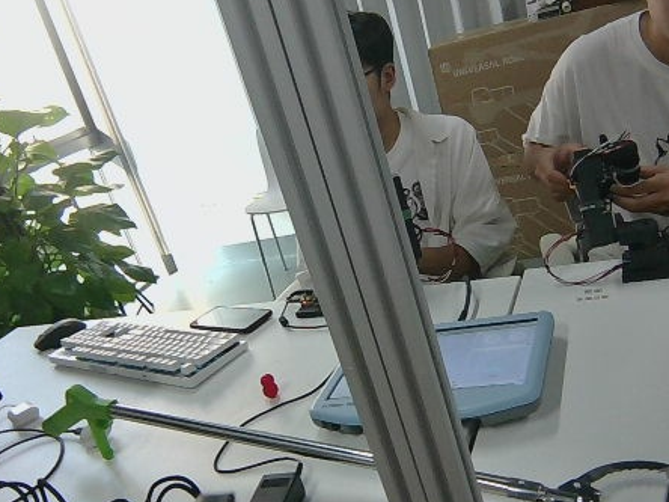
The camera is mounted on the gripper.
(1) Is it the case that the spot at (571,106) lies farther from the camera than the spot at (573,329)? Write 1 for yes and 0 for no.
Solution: 1
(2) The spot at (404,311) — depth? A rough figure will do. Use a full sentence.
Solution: The spot at (404,311) sits 43 centimetres from the camera.
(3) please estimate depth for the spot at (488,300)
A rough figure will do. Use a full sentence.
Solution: The distance between the lens and the spot at (488,300) is 110 centimetres.
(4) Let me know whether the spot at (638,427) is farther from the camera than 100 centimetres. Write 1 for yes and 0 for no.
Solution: 0
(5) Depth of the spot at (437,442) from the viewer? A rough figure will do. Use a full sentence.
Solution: The distance from the camera to the spot at (437,442) is 46 centimetres.
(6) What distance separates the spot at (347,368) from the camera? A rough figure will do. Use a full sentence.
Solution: The spot at (347,368) has a depth from the camera of 46 centimetres.
